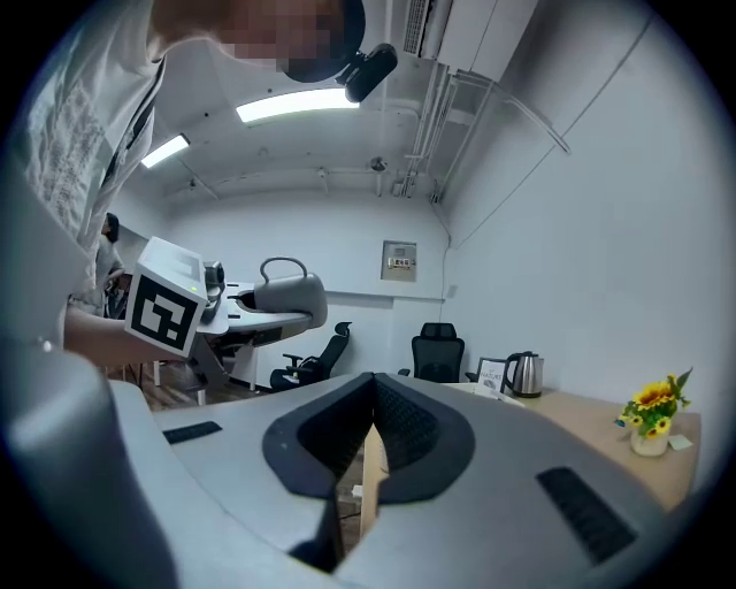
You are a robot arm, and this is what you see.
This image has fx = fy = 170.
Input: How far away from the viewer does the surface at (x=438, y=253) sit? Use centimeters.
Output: Maybe 227.9 cm.
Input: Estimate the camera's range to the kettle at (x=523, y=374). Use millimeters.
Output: 652 mm or so.
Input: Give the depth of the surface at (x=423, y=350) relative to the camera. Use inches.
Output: The camera is 65.9 in from the surface at (x=423, y=350).
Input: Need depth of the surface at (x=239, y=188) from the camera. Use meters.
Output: I'd say 2.395 m.
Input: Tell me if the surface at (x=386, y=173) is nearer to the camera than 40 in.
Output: Nope
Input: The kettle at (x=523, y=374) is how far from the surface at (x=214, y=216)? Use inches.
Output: About 180.8 in apart.
